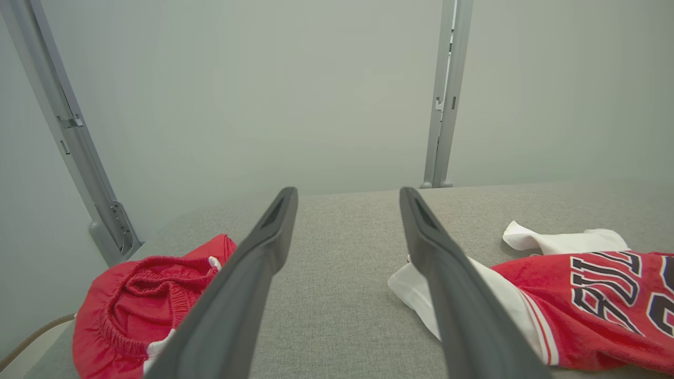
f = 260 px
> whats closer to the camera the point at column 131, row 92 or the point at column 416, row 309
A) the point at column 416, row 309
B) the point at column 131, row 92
A
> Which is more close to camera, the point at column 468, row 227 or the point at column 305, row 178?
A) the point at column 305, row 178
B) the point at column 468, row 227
B
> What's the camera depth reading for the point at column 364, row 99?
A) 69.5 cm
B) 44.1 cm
A
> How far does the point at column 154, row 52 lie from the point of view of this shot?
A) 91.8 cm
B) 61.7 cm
B
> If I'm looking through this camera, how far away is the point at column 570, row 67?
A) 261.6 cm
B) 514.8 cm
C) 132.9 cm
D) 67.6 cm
D
